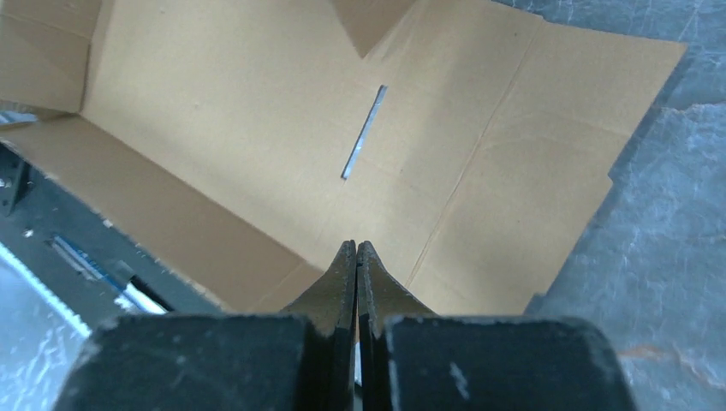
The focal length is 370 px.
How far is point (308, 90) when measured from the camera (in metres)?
0.233

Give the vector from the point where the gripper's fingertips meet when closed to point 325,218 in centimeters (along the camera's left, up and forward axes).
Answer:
(2.1, 0.9, 8.4)

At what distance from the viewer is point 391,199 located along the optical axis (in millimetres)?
216

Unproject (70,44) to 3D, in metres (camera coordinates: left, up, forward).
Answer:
(0.229, 0.128, 0.289)

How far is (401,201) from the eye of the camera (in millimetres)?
214

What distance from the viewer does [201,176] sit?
27.0cm

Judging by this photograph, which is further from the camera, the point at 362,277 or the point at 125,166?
the point at 125,166

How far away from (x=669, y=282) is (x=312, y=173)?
194mm

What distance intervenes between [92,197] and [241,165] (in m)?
0.098

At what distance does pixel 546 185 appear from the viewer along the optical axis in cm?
18.6

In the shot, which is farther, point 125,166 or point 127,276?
point 127,276

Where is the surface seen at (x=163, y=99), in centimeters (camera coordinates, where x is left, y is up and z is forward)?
(15.1, 8.1, 28.0)

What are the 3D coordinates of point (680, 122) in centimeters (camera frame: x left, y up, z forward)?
(-14.3, 3.8, 16.5)

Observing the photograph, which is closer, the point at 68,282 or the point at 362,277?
the point at 362,277

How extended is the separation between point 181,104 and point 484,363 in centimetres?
29.6

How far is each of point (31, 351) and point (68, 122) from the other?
235 mm

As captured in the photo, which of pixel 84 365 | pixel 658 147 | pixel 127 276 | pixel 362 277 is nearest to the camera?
pixel 84 365

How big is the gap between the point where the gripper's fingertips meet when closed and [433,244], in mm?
73

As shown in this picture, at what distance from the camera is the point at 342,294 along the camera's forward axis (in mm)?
89

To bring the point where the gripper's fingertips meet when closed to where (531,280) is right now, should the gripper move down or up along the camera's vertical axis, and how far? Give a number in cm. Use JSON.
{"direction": "down", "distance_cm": 2.1}

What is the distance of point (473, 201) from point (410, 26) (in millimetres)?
104

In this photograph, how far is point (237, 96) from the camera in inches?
9.96

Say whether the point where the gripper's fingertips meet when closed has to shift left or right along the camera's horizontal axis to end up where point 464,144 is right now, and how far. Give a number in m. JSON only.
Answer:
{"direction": "right", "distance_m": 0.057}

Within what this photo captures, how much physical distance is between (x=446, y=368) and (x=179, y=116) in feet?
0.963

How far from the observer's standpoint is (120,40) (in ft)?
0.962

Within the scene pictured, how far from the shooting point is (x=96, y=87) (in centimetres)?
30.7

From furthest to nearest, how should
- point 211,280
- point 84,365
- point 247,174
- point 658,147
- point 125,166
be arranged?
point 125,166, point 247,174, point 211,280, point 658,147, point 84,365
